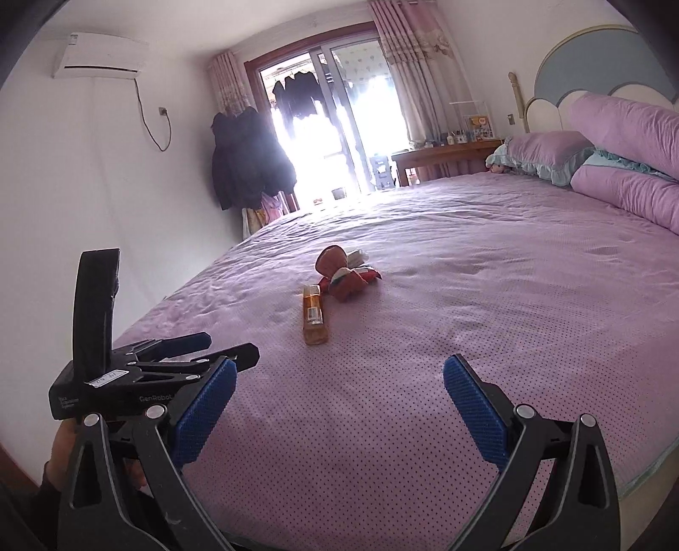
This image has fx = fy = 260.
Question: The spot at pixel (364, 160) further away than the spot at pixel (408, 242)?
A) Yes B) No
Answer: A

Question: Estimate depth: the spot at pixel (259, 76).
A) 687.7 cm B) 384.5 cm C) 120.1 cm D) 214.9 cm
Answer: D

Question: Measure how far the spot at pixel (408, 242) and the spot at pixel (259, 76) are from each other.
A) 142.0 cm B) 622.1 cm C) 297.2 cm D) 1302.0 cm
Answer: C

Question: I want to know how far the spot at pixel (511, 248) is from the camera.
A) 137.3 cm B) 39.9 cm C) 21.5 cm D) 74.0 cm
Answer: B

